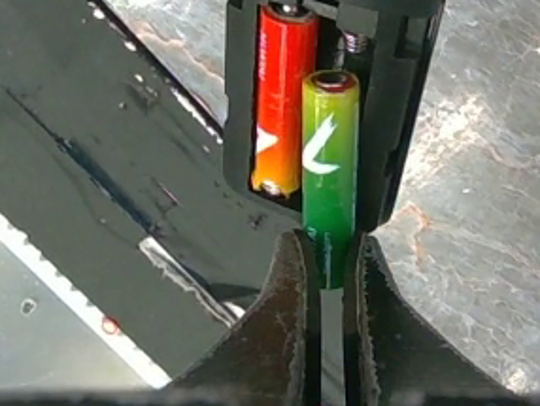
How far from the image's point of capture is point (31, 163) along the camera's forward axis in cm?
35.8

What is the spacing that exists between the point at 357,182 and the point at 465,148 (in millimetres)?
169

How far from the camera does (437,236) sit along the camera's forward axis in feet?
1.044

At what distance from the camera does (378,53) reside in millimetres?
121

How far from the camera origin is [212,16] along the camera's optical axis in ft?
1.004

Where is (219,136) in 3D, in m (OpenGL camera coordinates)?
(-0.021, 0.029, -0.327)

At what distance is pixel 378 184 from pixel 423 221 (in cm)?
18.1

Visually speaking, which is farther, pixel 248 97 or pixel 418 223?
pixel 418 223

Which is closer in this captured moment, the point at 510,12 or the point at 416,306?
the point at 510,12

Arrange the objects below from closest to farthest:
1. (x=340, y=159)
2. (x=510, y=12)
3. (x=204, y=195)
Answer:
(x=340, y=159)
(x=510, y=12)
(x=204, y=195)

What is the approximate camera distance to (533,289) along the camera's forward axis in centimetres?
31.6

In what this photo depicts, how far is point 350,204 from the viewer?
140 mm

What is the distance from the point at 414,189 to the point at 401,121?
0.184 metres

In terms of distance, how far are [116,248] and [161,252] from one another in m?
0.024

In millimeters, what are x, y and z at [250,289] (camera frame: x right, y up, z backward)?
(-8, -40, -353)

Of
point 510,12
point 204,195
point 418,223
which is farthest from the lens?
point 204,195

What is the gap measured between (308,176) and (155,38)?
199 millimetres

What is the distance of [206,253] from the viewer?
352 millimetres

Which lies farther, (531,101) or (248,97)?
(531,101)

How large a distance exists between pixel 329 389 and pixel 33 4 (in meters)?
0.223

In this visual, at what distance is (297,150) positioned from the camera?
0.141 m

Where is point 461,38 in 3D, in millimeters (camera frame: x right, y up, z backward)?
(75, 64, -280)

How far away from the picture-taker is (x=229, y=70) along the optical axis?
138 millimetres
